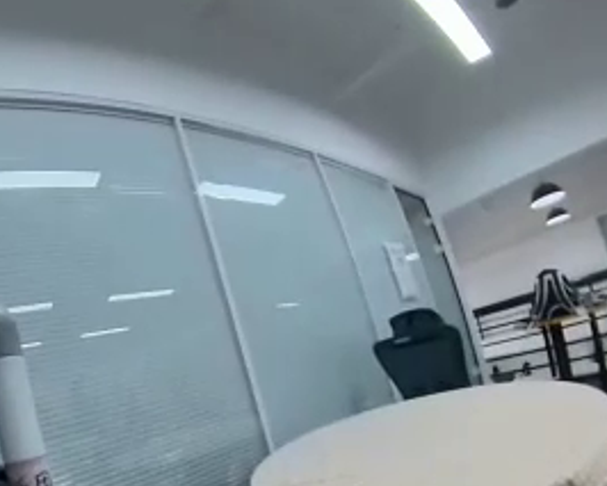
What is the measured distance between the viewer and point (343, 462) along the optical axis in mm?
779

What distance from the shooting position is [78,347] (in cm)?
92.6

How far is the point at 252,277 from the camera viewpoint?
162.1 centimetres

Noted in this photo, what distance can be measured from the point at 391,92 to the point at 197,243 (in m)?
3.102

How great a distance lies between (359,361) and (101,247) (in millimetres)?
1508

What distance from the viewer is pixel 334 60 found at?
10.691ft

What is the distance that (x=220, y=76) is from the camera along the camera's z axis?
7.327 feet

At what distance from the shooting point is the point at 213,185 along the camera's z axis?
1.723 meters

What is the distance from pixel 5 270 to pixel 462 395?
5.374ft

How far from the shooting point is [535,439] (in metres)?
0.598

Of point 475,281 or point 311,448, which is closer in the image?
point 311,448

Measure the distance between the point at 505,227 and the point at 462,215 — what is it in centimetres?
53.4

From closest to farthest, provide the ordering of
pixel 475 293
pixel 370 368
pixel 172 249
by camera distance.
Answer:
pixel 172 249
pixel 370 368
pixel 475 293

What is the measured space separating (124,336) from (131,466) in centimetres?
45.9

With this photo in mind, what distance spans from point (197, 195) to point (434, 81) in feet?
10.491

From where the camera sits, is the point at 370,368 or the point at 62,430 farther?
the point at 370,368

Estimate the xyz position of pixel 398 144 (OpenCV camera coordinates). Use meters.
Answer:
(1.070, -1.122, 4.113)

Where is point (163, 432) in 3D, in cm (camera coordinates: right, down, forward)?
(-47.4, 64.0, 98.9)

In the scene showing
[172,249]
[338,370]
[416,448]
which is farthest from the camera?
[338,370]

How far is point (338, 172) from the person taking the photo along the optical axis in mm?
2755

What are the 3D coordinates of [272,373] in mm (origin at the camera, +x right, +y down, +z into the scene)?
(-124, 570, 1453)

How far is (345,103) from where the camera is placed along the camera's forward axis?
348.3 centimetres

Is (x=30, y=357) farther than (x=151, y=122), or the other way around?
(x=151, y=122)
